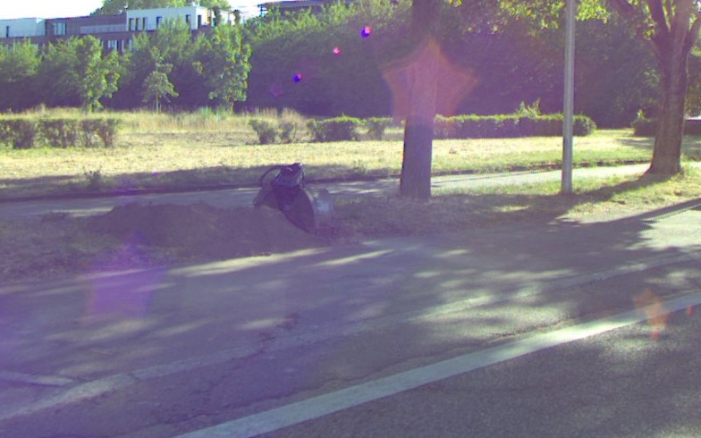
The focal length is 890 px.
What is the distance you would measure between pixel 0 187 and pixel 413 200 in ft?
20.1

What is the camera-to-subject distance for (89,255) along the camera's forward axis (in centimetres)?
831

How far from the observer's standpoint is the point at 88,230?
9.28m

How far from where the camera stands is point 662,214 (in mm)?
14620

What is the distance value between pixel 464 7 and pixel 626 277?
10.8 meters

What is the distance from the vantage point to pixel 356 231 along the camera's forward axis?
11.0 m

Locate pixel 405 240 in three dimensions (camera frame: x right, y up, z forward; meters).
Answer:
(0.60, -0.22, 10.65)

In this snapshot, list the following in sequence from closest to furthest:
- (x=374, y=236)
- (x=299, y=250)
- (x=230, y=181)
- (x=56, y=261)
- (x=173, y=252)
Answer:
(x=56, y=261)
(x=173, y=252)
(x=299, y=250)
(x=374, y=236)
(x=230, y=181)

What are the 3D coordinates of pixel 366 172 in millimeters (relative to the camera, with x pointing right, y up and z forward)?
(280, 913, 18323)

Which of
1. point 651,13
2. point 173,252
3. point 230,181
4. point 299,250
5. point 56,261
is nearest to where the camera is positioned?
point 56,261

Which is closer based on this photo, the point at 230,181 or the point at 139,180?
the point at 139,180

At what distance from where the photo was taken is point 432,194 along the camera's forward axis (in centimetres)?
1400

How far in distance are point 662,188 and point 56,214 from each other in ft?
39.0

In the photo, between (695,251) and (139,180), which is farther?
(139,180)

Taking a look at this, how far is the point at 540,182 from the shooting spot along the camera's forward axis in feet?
57.1

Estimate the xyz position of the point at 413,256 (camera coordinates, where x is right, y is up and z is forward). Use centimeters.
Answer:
(62, -37, 956)

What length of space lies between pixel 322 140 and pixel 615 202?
1094 cm

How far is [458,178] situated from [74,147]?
8.60 metres

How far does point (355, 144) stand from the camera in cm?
2502

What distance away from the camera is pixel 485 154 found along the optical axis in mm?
23004

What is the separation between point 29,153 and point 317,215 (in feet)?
31.7

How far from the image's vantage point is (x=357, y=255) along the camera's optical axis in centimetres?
949

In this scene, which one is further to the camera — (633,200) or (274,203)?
(633,200)
